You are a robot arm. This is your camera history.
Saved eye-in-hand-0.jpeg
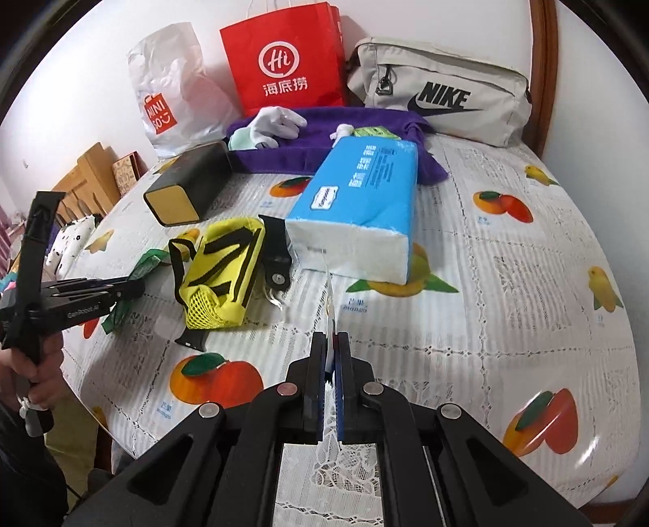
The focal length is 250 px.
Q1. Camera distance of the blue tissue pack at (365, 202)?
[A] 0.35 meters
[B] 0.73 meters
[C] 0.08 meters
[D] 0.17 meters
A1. D

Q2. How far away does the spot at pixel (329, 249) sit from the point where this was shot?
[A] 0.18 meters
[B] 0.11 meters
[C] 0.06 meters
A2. A

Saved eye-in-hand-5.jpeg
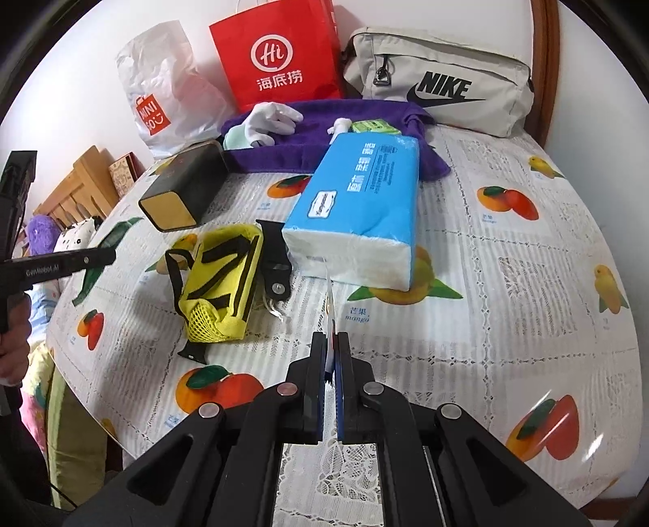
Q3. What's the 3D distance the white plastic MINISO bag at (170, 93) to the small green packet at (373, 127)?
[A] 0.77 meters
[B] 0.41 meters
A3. B

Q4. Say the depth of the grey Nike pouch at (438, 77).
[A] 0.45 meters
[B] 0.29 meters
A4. B

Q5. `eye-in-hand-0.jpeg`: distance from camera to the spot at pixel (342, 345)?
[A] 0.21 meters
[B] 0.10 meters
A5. B

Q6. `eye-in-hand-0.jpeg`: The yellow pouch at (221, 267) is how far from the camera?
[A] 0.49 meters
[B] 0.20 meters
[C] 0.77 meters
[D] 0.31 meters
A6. B

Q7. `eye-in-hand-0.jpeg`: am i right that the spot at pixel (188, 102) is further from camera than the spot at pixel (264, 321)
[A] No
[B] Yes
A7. B

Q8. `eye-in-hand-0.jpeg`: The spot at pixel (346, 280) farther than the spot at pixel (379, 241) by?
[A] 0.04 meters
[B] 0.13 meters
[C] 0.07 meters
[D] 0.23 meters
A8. A

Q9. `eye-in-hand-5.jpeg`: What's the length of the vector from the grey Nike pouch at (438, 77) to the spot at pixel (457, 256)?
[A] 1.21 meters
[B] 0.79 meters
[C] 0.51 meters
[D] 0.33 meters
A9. D

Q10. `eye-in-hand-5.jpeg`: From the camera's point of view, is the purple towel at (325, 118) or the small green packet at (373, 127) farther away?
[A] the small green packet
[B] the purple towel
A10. B

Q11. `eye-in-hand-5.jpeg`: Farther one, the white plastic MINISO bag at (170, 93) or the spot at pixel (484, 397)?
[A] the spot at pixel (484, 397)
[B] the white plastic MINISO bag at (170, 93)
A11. B

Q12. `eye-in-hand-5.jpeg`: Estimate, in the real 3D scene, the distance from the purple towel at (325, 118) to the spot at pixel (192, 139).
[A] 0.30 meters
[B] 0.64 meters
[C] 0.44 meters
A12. A

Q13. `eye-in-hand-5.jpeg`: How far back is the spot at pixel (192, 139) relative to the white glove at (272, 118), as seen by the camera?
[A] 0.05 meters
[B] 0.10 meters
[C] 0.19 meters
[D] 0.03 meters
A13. B

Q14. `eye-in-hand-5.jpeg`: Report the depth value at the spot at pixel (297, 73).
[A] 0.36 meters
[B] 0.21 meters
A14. A

